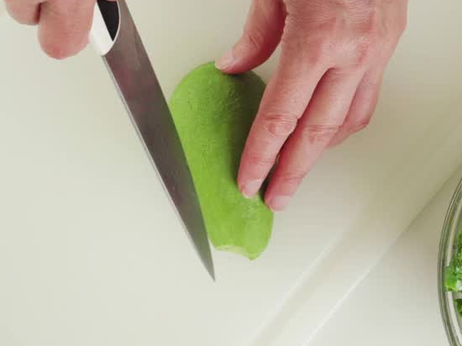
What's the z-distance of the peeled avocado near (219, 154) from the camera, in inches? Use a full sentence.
The peeled avocado near (219, 154) has a depth from the camera of 21.9 inches.
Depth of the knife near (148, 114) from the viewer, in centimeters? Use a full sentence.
The camera sees the knife near (148, 114) at a depth of 53.0 centimeters.
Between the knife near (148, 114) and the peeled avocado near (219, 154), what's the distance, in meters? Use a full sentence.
As the crow flies, the knife near (148, 114) to the peeled avocado near (219, 154) is 0.050 meters.
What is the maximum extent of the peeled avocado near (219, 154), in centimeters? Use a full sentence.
Physically, the peeled avocado near (219, 154) is about 11.4 centimeters in length.
